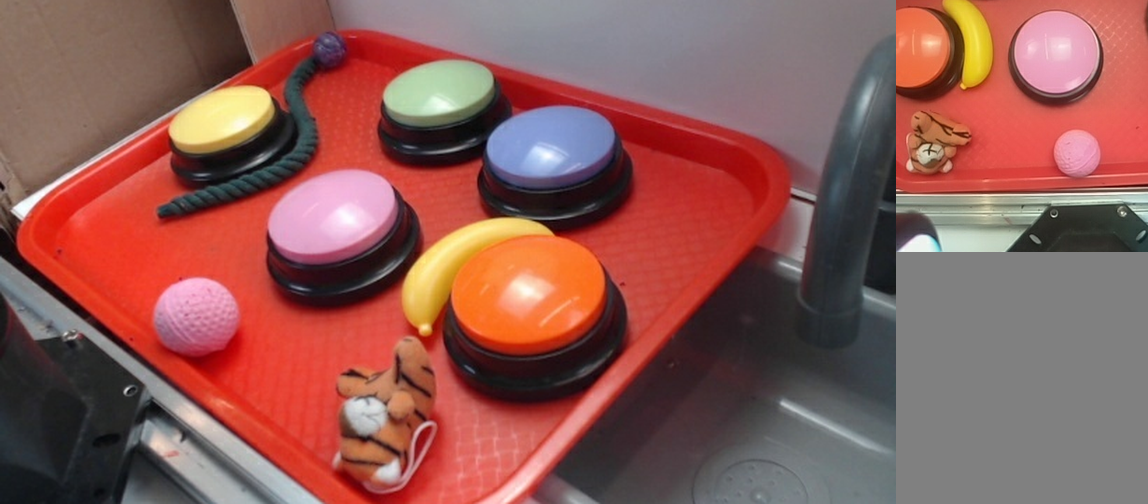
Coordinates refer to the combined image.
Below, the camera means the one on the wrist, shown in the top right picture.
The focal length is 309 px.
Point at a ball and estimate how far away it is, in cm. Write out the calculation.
Pixel: (1076, 153)
Edge pixels: (1077, 130), (1077, 177)
Size in the image = 177 - 130 = 47 px
Real size ≈ 4.0 cm
Distance = focal length × real size / size in the image = 309 × 4.0 / 47 = 26.3 cm
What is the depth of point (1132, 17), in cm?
29.3
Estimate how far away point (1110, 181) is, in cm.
27.2
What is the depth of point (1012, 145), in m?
0.288
